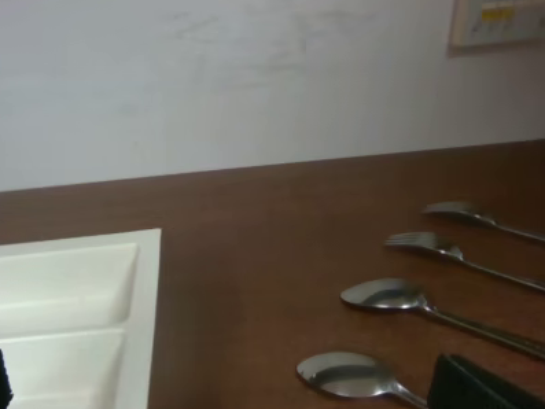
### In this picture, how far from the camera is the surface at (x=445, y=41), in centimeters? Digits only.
61.3

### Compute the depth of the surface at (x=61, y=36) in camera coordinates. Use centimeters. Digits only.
51.8

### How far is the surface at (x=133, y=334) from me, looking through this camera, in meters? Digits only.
0.273

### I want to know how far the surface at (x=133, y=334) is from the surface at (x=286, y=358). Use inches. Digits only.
4.6

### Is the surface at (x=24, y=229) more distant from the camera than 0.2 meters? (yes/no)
Yes

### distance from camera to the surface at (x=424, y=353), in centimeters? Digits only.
33.7

